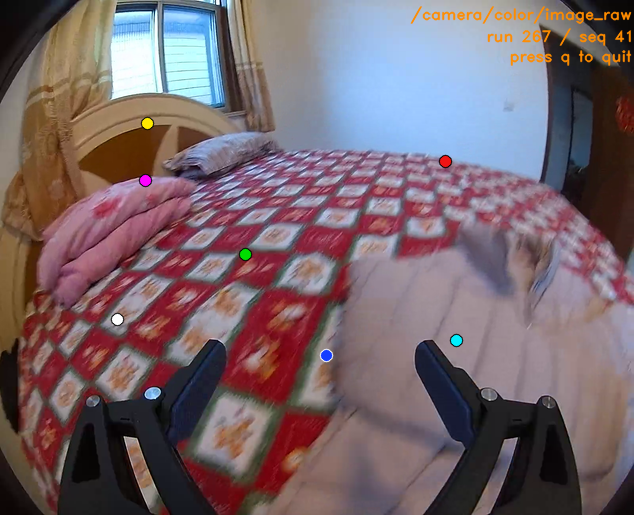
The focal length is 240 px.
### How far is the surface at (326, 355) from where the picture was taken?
around 263 mm

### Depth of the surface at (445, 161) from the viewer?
around 993 mm

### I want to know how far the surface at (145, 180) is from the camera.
around 540 mm

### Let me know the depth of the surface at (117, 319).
around 307 mm

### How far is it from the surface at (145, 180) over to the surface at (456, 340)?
around 796 mm

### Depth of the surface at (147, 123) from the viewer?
around 778 mm

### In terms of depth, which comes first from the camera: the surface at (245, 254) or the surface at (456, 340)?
the surface at (456, 340)

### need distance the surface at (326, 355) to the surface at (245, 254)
around 255 mm

